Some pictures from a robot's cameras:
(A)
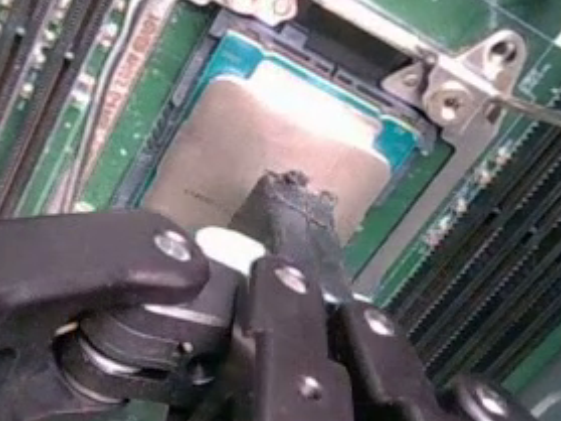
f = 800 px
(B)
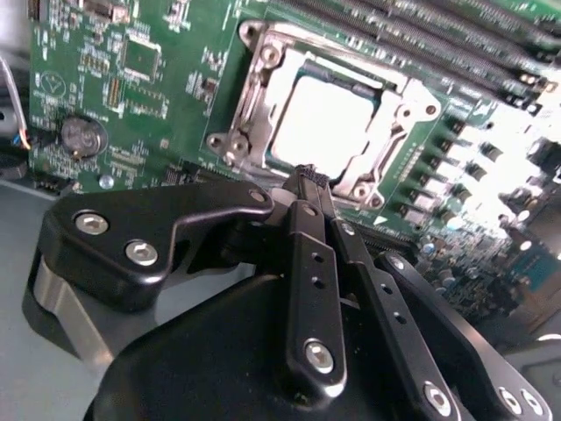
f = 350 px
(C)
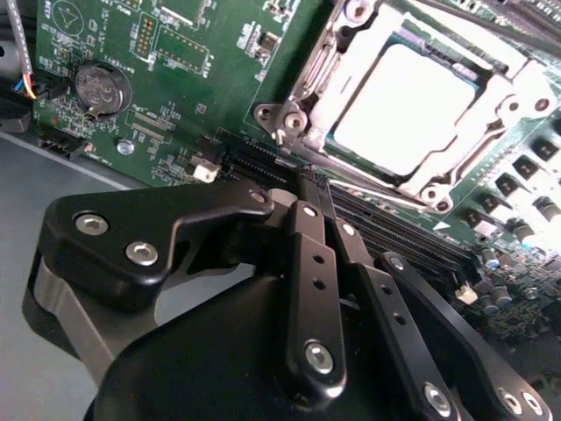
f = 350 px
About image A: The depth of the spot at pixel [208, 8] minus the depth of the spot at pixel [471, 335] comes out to -40 millimetres.
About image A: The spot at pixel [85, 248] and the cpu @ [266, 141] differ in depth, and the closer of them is the spot at pixel [85, 248].
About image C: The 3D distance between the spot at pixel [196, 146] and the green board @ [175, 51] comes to 41 millimetres.
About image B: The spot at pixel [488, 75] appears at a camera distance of 159 millimetres.
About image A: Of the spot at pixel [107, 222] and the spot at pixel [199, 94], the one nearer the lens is the spot at pixel [107, 222].
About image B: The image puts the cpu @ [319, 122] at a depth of 168 millimetres.
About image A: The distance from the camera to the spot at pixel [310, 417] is 87 millimetres.
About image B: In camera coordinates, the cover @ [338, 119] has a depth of 167 millimetres.
